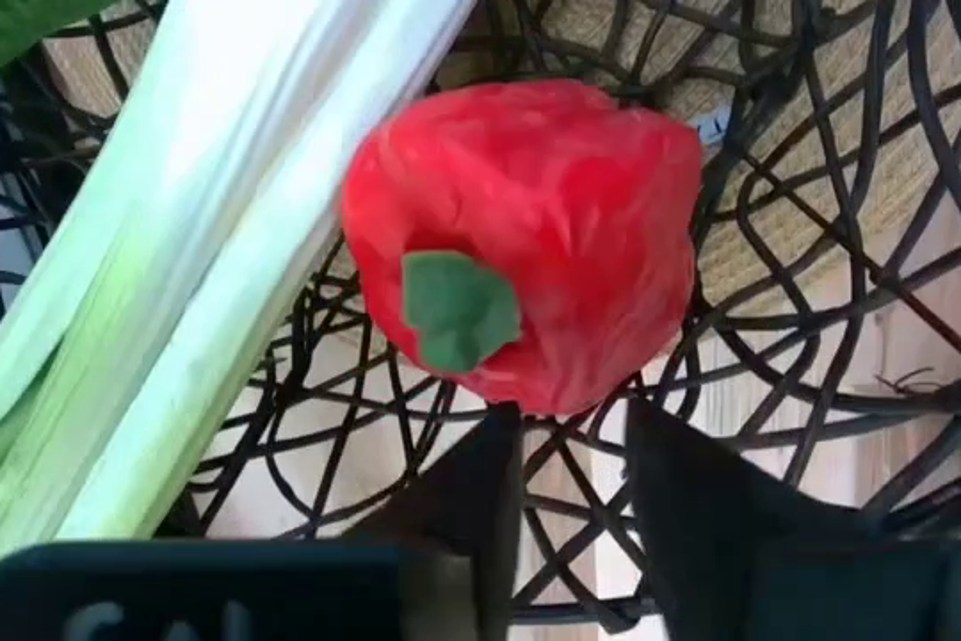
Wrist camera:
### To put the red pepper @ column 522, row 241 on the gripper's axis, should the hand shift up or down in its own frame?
up

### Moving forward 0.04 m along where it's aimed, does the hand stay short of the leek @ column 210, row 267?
no

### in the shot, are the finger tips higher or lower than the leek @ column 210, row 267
lower

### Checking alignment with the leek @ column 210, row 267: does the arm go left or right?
left

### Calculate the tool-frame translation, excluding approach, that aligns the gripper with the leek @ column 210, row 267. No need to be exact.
left: 0.07 m and up: 0.03 m

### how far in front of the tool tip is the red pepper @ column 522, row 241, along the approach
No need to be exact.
roughly 0.01 m

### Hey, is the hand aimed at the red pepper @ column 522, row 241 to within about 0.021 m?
no

